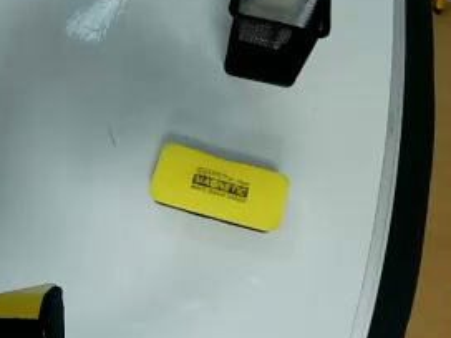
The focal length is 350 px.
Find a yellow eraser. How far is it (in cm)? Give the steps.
Pixel: (198, 183)
Endpoints: (154, 169), (284, 206)
Apparent span = √((284 - 154)² + (206 - 169)²) = 135 px
Physical span ≈ 10.8 cm
Depth = focal length × physical span / apparent span = 350 × 10.8 / 135 = 28.0 cm
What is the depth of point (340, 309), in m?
0.288
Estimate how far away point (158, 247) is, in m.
0.279
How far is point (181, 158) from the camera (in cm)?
27.9
